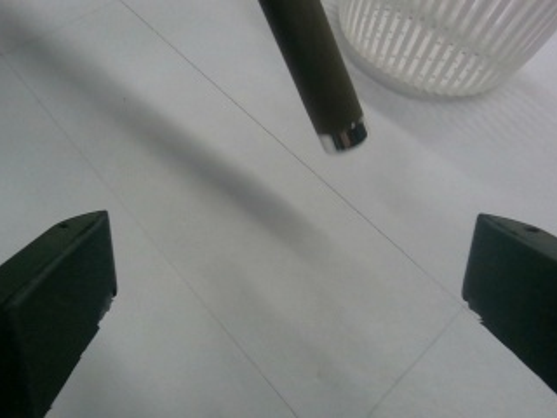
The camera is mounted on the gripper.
Depth reading at the basket at pixel x=449, y=42? (Unit: cm) 20.9
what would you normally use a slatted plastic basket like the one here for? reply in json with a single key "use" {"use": "holding or storing small items"}
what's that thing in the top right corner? it's a whitish, see-through plastic basket with slatted sides.
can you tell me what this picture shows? a gripper's two dark fingers are over a white surface with thin lines on it, with a dark rod with a shiny metal tip and part of a pale slatted plastic container near the top.
